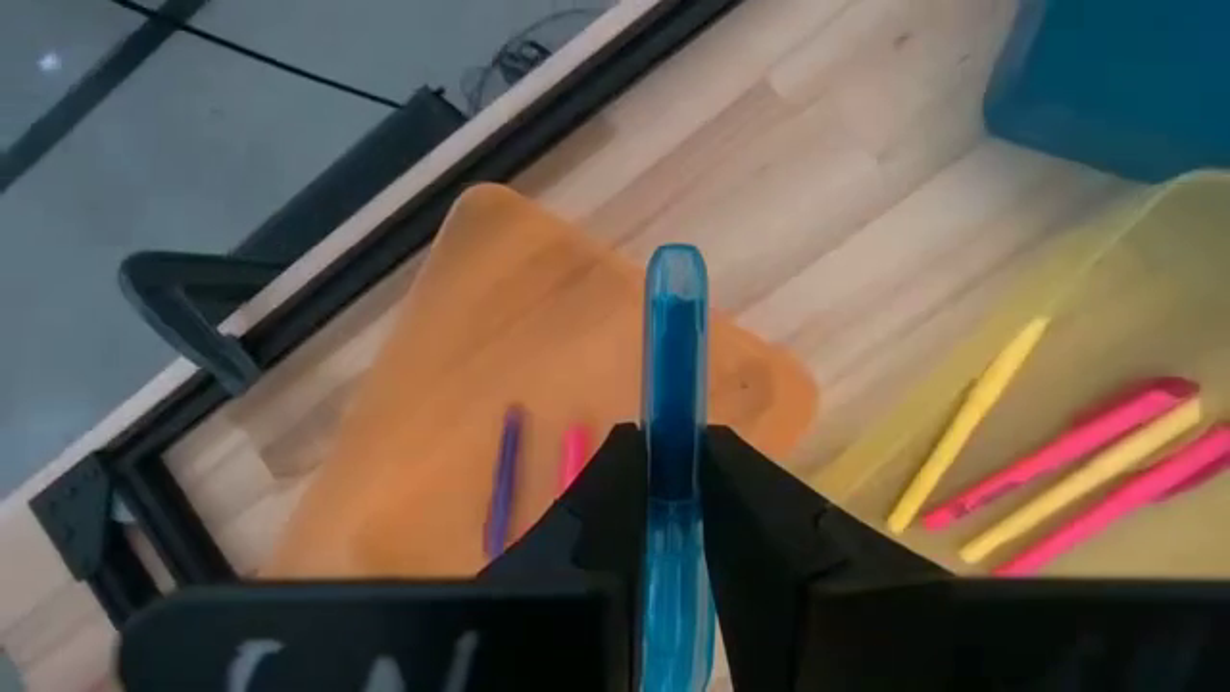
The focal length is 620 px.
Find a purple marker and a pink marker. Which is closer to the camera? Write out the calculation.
Purple marker: pixel (510, 439), depth ≈ 34.6 cm
Pink marker: pixel (1167, 391), depth ≈ 28.8 cm
Comparison: 28.8 < 34.6
Closer: pink marker
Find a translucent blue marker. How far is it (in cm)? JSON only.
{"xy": [677, 635], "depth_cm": 10.5}
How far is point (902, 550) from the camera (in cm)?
6.4
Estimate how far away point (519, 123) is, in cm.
32.9
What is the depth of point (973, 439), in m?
0.31
